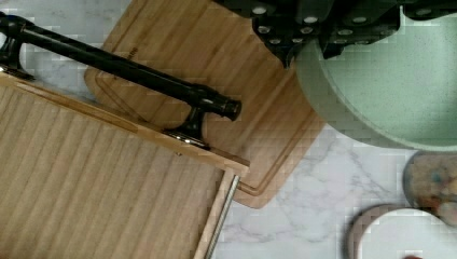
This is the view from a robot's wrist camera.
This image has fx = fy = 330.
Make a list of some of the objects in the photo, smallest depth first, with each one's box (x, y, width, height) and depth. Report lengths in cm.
1. round patterned container: [403, 152, 54, 74], 36.8 cm
2. white plate: [347, 206, 110, 53], 37.8 cm
3. wooden drawer: [0, 74, 248, 185], 42.2 cm
4. wooden cutting board: [85, 0, 238, 208], 43.0 cm

